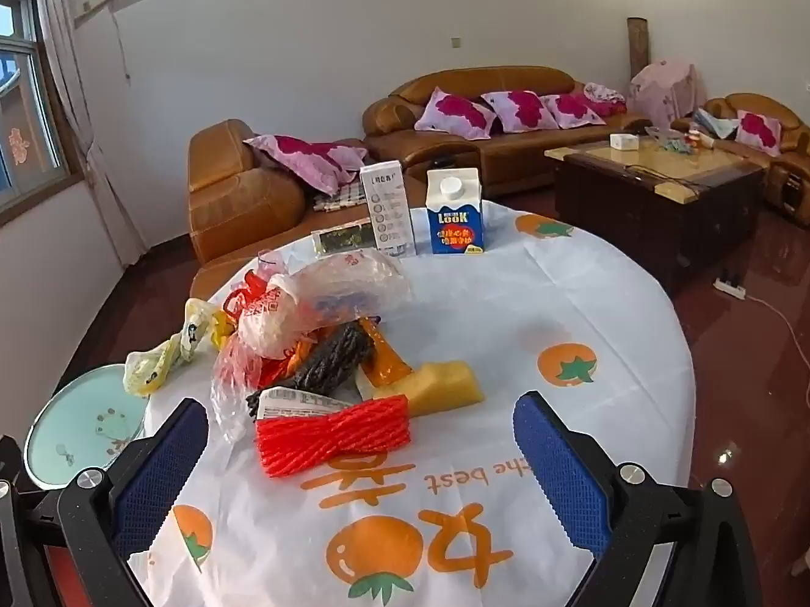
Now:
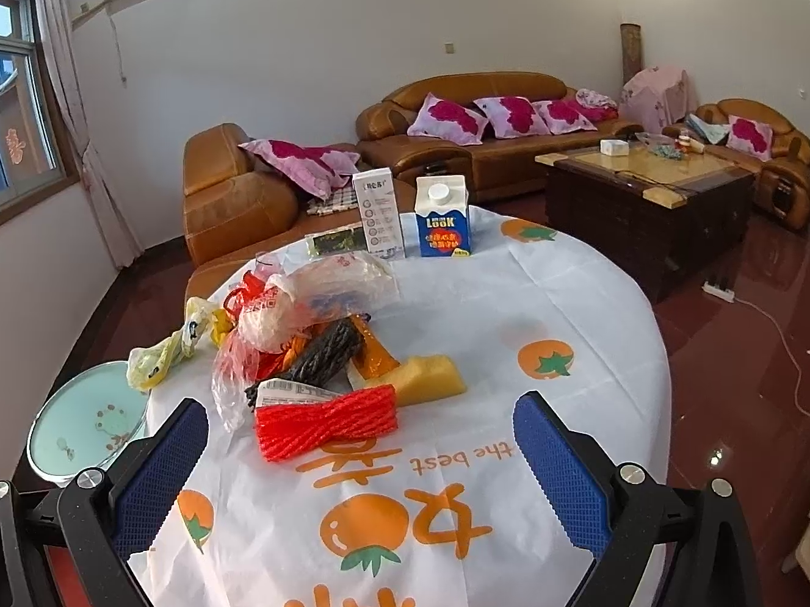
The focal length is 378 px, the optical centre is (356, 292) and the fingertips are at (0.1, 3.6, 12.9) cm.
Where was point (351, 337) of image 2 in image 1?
[360, 342]
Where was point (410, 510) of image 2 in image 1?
[424, 534]
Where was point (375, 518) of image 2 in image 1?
[386, 542]
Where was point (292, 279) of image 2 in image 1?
[296, 280]
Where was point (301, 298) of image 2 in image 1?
[306, 300]
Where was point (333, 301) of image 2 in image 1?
[341, 303]
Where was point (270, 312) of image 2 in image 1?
[272, 315]
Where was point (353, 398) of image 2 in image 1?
[363, 410]
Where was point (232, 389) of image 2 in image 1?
[233, 397]
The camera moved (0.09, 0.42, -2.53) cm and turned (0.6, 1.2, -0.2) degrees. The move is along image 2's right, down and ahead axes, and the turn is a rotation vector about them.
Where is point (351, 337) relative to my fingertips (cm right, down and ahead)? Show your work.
Match in image 1: (360, 342)
Lens distortion: small
Without the rotation = (360, 342) rotated by (-0.6, -1.2, 0.2) degrees = (352, 346)
Parallax in y = 346 - 337 = 9 px, too small to triangulate
Estimated depth ≈ 32.7 cm
Right of the camera = (x - centre x) * depth / focal length = (351 - 356) * 32.7 / 378 = -0.4 cm
Down from the camera = (y - centre y) * depth / focal length = (337 - 292) * 32.7 / 378 = 3.9 cm
Offset = (right, down, depth) - fingertips = (-0.4, 3.9, 32.7) - (0.1, 3.6, 12.9) = (-0.5, 0.3, 19.8) cm
Between the fingers? no
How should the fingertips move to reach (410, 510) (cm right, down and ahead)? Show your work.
Match in image 1: (424, 534)
Lens distortion: too large to triangulate
Estimated depth ≈ 20.7 cm
Right of the camera ≈ 3.4 cm
Down from the camera ≈ 13.7 cm
Offset = (right, down, depth) - fingertips = (3.4, 13.7, 20.7) - (0.1, 3.6, 12.9) = (3.3, 10.1, 7.8) cm
Between the fingers? no
